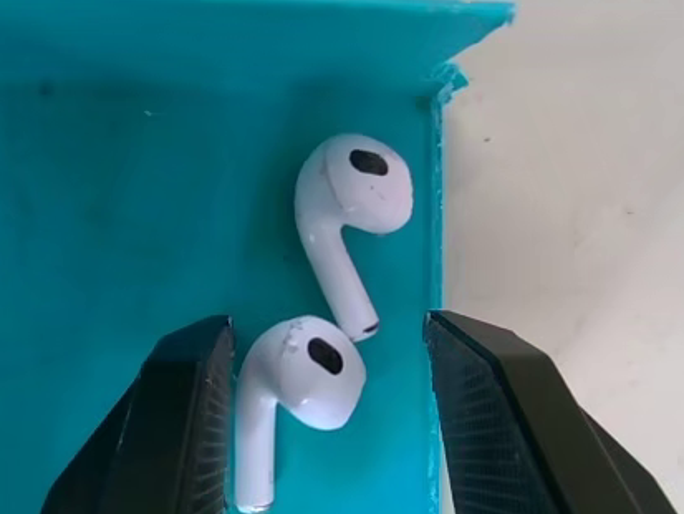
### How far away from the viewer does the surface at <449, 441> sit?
96 mm

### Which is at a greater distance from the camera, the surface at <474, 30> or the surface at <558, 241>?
the surface at <558, 241>

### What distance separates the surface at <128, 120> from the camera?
112 mm

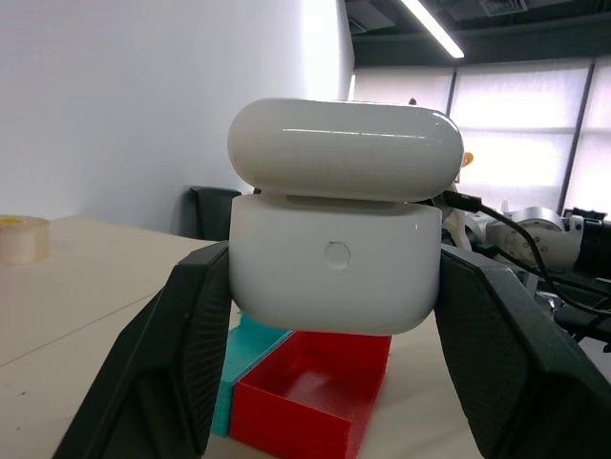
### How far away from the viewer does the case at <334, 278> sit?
85 mm

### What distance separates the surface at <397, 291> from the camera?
84 mm

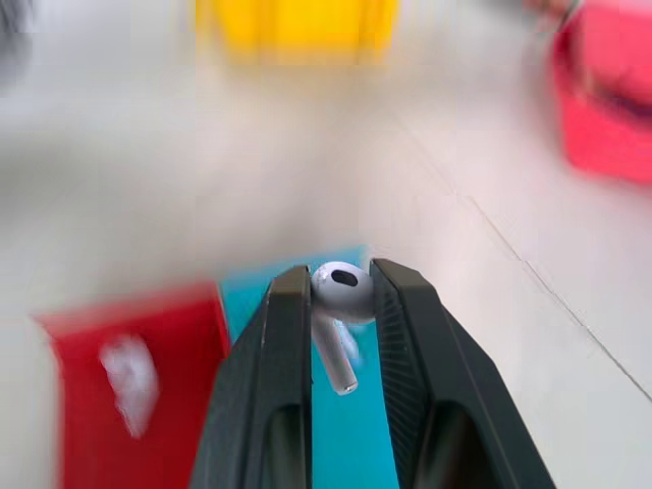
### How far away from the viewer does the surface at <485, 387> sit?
60 mm

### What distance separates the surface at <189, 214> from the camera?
263 mm

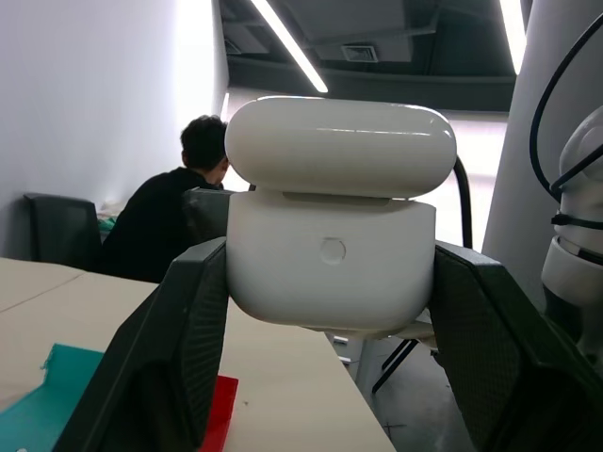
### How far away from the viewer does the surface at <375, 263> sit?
87 mm

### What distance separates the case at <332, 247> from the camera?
88 mm

